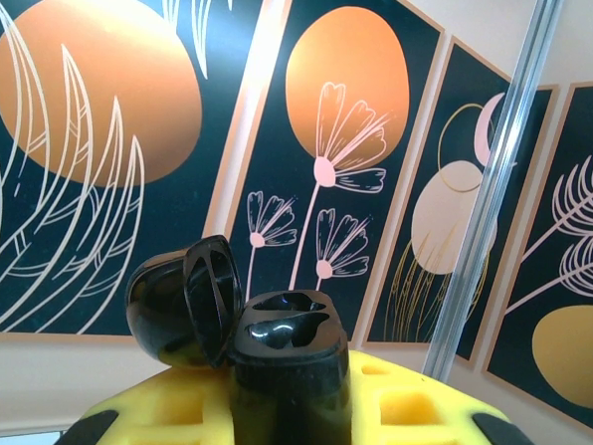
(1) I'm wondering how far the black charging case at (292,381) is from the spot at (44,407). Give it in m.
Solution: ~0.583 metres
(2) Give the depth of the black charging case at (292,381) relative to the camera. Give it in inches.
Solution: ~2.4 inches
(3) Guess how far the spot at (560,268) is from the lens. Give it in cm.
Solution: ~76.1 centimetres
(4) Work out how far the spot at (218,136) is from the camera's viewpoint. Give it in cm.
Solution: ~55.1 centimetres
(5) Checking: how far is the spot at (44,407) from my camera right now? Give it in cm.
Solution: ~49.5 centimetres
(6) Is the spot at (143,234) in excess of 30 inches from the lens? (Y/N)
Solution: N
